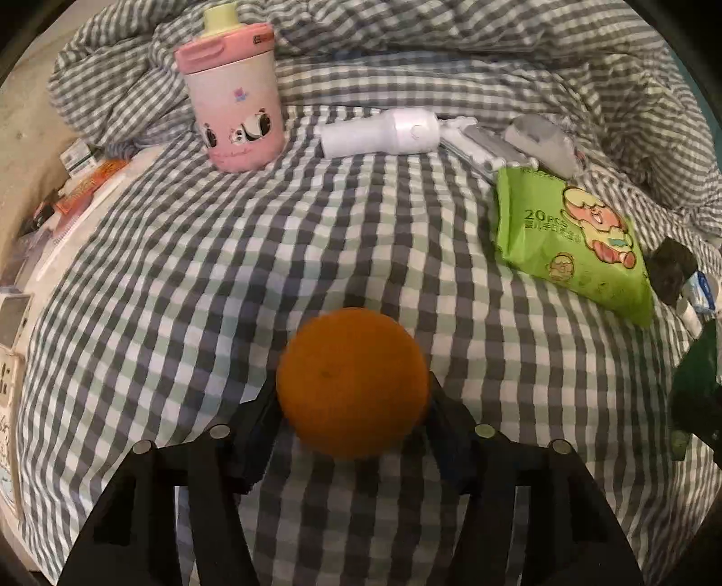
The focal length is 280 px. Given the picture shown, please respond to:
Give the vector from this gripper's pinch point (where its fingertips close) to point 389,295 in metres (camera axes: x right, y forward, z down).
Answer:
(0.018, 0.000, -0.041)

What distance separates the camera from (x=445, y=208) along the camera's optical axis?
0.160 meters

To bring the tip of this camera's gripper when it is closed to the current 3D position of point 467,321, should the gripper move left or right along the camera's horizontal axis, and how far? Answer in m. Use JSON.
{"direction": "right", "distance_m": 0.056}

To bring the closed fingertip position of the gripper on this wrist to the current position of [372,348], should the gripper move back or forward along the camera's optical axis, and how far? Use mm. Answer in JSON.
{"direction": "back", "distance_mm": 44}

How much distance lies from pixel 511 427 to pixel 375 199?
152 mm

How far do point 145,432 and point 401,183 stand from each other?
22.1 centimetres

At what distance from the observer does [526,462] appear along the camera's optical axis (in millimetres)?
61

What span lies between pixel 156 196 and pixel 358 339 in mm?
226

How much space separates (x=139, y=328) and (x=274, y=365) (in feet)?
0.288

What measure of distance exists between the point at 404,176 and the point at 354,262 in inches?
3.85

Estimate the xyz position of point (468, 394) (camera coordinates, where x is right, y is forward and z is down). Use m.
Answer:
(0.051, 0.109, 0.037)

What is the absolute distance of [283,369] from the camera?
0.091m

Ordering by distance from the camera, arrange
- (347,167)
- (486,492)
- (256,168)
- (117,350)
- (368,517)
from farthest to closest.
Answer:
(256,168) > (347,167) > (117,350) > (368,517) > (486,492)

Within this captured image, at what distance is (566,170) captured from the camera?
163 mm

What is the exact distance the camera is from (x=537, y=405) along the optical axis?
0.103 metres

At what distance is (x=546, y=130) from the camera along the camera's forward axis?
0.527 feet

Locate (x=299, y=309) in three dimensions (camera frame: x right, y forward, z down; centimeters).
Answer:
(-2.4, 13.1, 0.0)

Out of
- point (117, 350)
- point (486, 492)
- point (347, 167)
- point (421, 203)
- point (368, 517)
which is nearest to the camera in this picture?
point (486, 492)

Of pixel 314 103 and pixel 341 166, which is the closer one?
pixel 341 166

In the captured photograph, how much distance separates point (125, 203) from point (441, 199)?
0.272 metres

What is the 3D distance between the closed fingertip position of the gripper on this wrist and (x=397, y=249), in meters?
0.070

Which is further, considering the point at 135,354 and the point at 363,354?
the point at 135,354

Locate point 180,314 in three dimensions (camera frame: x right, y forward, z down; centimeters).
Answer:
(-9.2, 13.1, 0.3)

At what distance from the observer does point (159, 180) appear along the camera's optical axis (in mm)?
198

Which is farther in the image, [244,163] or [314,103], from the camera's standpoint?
[314,103]

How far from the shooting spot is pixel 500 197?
5.93 inches

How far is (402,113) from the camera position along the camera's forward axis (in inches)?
7.20
